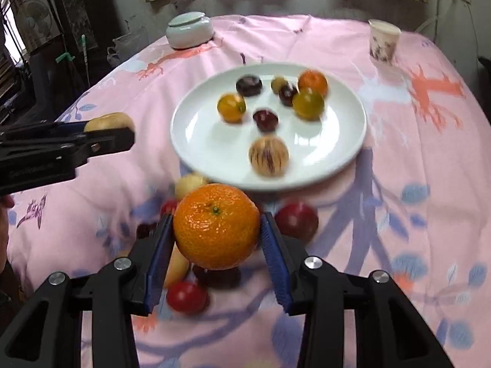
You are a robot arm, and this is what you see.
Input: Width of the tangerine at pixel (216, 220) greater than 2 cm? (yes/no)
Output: Yes
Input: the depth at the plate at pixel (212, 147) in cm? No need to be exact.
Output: 30 cm from the camera.
